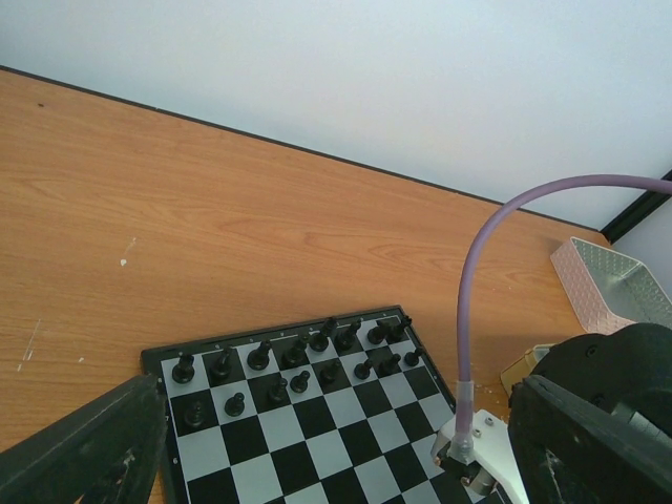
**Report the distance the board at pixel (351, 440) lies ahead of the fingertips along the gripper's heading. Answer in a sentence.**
The remaining forward travel before the fingers are even with the board is 17.9 cm.

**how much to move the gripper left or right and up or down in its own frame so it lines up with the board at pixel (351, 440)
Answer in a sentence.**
In gripper coordinates, pointing the fingers straight at the board at pixel (351, 440) calls for a shift of 1.2 cm to the right and 22.0 cm down.

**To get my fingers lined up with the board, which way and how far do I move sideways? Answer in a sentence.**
With respect to the gripper tips, the lateral displacement of the board is 1.2 cm to the right.

